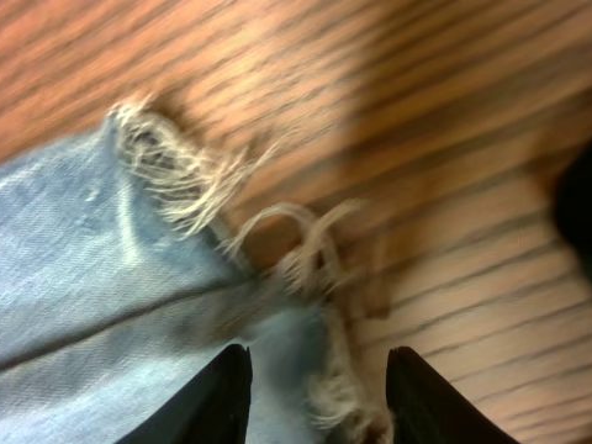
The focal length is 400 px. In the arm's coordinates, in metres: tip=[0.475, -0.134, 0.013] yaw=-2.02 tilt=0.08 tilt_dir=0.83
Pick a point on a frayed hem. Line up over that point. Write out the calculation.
Frayed hem: pixel (295, 252)
Where the gripper would land: (320, 332)
Error right in the image: about -0.007 m
Error up in the image: about 0.022 m
Image right, in the arm's axes = (cos(yaw), sin(yaw)) = (cos(-2.02), sin(-2.02)) = (-0.434, -0.901)
Image up, in the arm's axes = (-sin(yaw), cos(yaw)) = (0.901, -0.434)
Move = error right * image right + error up * image up = -0.007 * (-0.434, -0.901) + 0.022 * (0.901, -0.434) = (0.023, -0.003) m
Goal = tip + move = (0.475, -0.134) + (0.023, -0.003) = (0.498, -0.137) m
Distance to move = sqrt(0.023^2 + (-0.003)^2) = 0.023 m
Lined up to begin with (within 0.02 m)? 0.023 >= 0.02, so no
